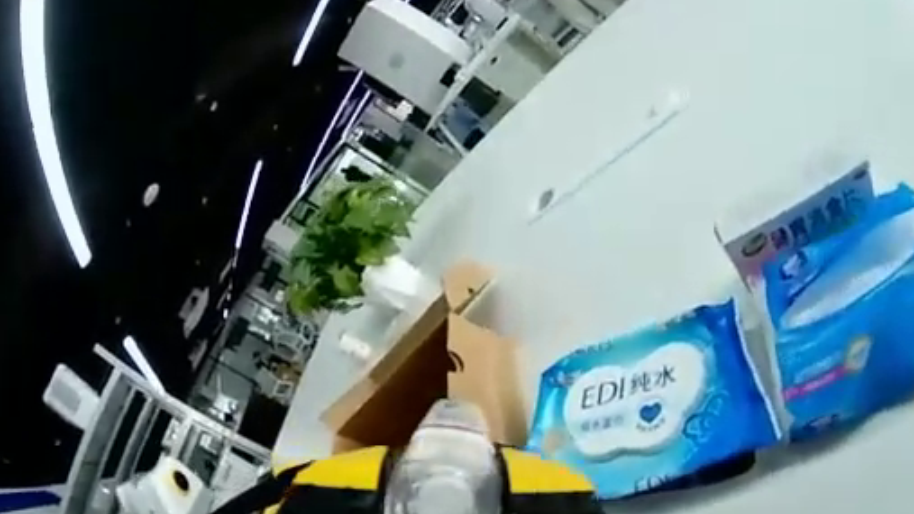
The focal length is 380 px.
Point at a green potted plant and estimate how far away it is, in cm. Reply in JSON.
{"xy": [350, 235], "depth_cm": 79.2}
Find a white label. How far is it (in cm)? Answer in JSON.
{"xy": [635, 406], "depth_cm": 20.7}
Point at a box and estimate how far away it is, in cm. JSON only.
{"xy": [372, 415], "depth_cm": 50.0}
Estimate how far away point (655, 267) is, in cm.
30.0
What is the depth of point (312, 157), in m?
5.755
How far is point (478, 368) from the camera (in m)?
0.359
